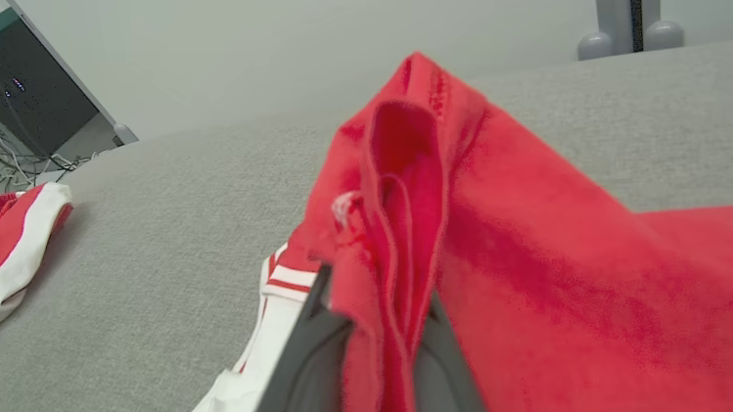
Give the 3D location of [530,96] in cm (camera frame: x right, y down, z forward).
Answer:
(10.5, -7.0, 30.4)

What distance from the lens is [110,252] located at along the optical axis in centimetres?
35.1

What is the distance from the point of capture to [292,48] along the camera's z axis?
736 mm

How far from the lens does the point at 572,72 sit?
31.1 cm

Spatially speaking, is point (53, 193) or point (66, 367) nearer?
point (66, 367)

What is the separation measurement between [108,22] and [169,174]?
1.913 feet

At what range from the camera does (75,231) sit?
0.412 meters

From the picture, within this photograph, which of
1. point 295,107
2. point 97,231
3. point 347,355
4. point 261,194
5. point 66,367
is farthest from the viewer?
point 295,107

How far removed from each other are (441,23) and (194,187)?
39.6cm

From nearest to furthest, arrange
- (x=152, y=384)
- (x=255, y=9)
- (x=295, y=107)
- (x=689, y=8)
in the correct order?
(x=152, y=384)
(x=689, y=8)
(x=255, y=9)
(x=295, y=107)

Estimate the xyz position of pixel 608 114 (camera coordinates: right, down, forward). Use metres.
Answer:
(0.131, -0.050, 0.255)

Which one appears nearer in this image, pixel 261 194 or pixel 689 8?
pixel 261 194

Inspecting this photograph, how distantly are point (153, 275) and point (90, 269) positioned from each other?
78 mm

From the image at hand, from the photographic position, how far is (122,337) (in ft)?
0.877

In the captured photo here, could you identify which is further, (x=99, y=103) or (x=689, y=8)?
(x=99, y=103)

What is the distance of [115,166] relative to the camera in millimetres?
522

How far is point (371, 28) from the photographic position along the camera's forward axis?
662 millimetres

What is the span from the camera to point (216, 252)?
0.965ft

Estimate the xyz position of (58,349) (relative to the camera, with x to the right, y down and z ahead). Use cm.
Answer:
(-18.8, 8.8, 28.7)

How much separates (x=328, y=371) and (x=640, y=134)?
22.0 centimetres

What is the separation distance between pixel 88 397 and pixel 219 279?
0.088 meters

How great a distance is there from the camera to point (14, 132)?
6.066ft

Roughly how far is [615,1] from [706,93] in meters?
0.346
